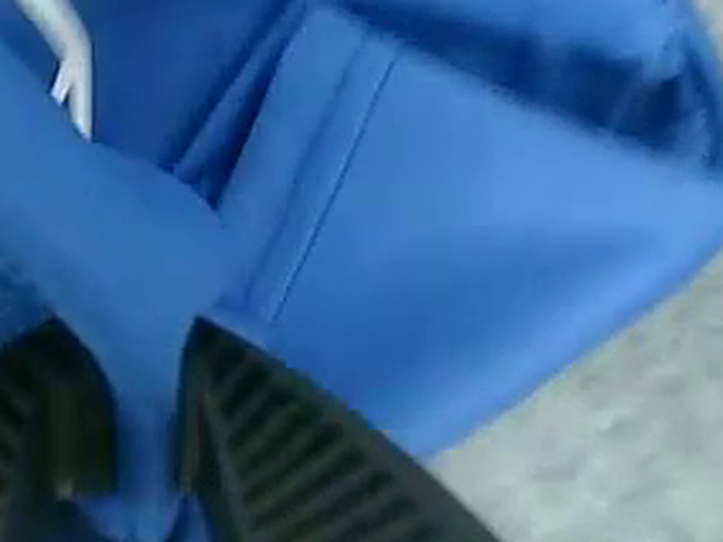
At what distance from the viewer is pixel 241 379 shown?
120 mm

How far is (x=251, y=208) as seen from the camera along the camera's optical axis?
0.583 ft

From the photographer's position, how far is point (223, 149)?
0.18 metres

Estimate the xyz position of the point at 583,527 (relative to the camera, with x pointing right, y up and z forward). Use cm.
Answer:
(4.3, -5.0, 24.4)

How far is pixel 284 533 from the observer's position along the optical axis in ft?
0.33

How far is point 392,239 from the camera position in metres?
0.18

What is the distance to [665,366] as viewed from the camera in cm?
23.9

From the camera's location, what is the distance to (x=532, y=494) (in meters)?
0.24

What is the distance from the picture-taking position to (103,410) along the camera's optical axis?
0.12 meters

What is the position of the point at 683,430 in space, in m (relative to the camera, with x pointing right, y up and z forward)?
(0.062, -0.031, 0.243)

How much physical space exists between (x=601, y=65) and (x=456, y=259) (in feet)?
0.14

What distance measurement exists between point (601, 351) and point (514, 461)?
0.090 ft

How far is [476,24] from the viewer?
0.19 m

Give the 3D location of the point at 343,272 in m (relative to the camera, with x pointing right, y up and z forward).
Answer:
(-0.003, 0.000, 0.181)
